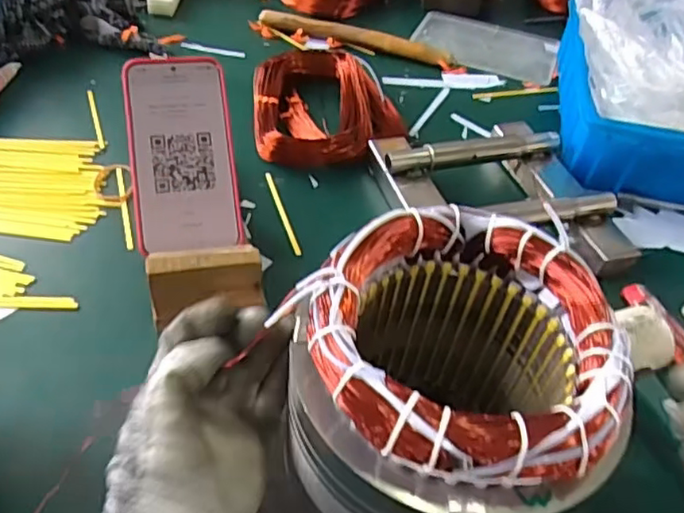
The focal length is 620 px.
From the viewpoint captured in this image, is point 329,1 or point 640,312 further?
point 329,1

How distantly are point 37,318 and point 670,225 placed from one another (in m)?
0.562

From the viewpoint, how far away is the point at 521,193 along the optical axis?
619mm

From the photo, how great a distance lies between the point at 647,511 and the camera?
407 mm

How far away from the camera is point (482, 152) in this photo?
22.84 inches

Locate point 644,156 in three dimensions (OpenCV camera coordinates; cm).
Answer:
(27.9, -9.3, 58.2)

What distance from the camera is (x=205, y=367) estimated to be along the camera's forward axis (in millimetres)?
293

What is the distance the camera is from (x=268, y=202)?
565 mm

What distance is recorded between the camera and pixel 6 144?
23.31 inches

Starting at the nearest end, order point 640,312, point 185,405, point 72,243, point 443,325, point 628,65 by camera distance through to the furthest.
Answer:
point 185,405 → point 443,325 → point 640,312 → point 72,243 → point 628,65

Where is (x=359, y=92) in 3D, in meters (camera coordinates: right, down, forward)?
(0.018, -0.174, 0.656)

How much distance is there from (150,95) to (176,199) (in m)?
0.090

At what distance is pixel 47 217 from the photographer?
52.2cm

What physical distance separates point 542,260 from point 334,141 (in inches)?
13.95

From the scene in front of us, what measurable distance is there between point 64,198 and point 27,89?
0.201 m

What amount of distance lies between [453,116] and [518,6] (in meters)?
0.335

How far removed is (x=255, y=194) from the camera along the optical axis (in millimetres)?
572

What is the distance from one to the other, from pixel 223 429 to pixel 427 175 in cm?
34.3

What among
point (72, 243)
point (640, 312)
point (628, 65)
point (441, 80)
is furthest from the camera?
point (441, 80)

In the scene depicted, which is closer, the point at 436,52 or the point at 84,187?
the point at 84,187

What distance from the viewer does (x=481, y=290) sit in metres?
0.336

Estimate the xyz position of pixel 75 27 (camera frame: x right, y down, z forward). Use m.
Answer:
(-0.319, -0.274, 0.726)

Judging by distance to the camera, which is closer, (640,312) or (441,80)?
(640,312)
